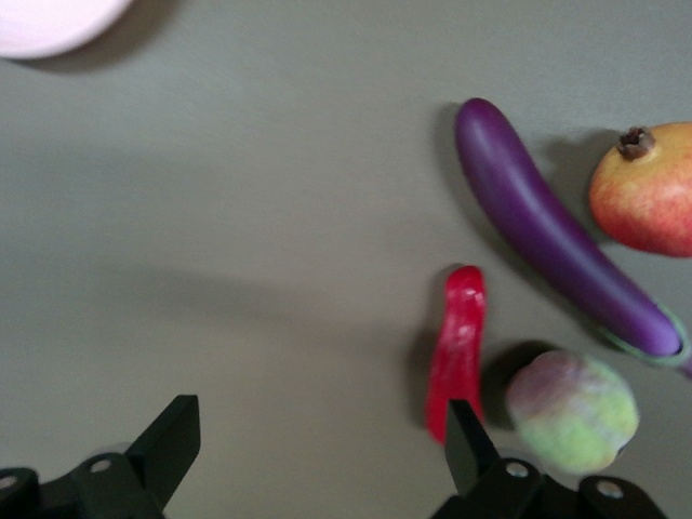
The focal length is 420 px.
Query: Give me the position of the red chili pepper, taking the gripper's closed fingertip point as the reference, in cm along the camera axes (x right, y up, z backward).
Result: (8.3, -1.2, -12.3)
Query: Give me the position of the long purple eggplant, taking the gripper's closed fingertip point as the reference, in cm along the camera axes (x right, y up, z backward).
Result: (10.9, 10.4, -8.7)
